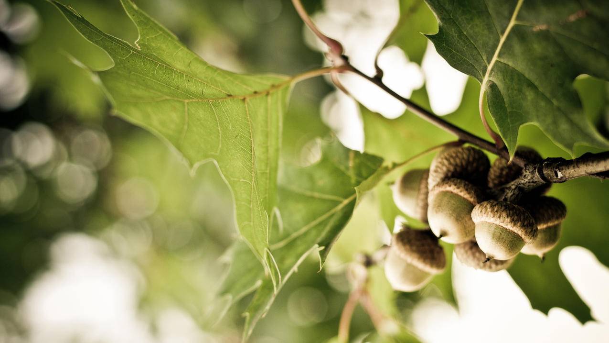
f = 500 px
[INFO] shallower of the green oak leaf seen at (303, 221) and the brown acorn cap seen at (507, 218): The brown acorn cap
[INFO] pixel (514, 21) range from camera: 3.9 inches
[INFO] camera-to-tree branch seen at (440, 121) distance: 4.7 inches
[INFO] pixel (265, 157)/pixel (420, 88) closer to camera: Pixel (265, 157)
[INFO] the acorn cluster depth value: 4.3 inches
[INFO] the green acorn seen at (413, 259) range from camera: 4.9 inches
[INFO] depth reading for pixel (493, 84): 4.1 inches
